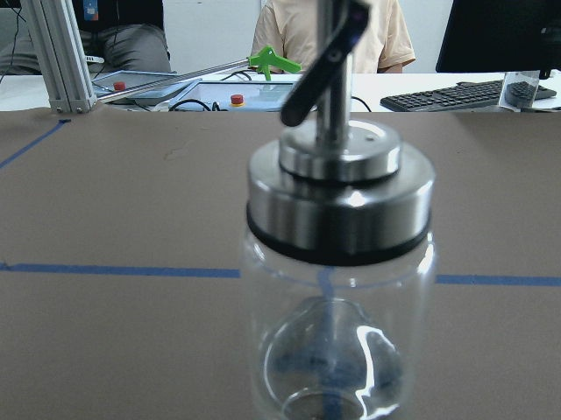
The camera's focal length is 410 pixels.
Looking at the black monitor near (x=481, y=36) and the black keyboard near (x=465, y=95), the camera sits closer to the black monitor.
